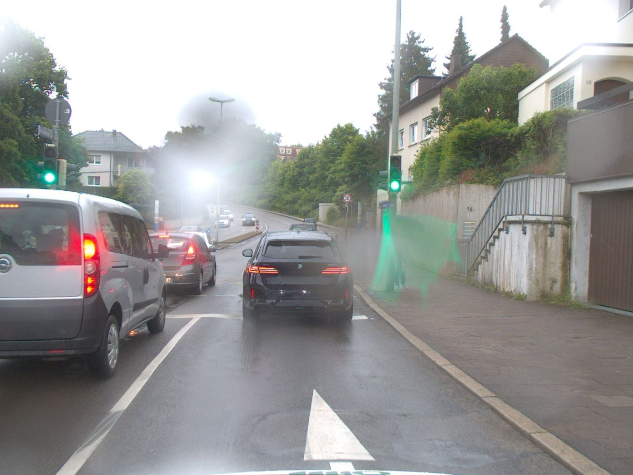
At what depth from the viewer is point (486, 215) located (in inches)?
639

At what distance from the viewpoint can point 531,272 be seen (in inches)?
530

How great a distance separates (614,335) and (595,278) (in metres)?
4.19

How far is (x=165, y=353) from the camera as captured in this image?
7.78m

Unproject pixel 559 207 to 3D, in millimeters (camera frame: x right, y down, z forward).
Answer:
(5644, -670, 14931)

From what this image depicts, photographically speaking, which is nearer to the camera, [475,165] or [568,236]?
[568,236]

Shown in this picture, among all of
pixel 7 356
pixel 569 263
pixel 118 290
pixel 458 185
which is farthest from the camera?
pixel 458 185

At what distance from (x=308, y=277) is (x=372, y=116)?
188 ft

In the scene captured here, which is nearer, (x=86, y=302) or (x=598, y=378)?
(x=86, y=302)

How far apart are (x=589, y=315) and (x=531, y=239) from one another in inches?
104

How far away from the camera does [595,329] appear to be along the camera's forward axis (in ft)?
31.6

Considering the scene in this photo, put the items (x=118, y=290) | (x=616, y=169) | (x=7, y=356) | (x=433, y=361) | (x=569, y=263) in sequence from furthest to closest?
(x=569, y=263), (x=616, y=169), (x=433, y=361), (x=118, y=290), (x=7, y=356)

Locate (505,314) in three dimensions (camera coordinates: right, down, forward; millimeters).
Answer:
(3410, 1318, 11589)

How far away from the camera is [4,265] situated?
5.86 m

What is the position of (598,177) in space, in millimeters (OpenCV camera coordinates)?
(5403, -1089, 12328)

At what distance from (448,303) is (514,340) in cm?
448

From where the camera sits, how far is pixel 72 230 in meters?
5.92

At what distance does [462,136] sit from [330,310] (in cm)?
1162

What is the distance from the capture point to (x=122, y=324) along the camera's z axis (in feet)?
22.4

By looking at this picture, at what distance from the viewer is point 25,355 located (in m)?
5.79

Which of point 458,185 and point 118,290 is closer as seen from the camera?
point 118,290

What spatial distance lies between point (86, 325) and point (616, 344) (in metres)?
6.56

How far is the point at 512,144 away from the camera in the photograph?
62.4 feet
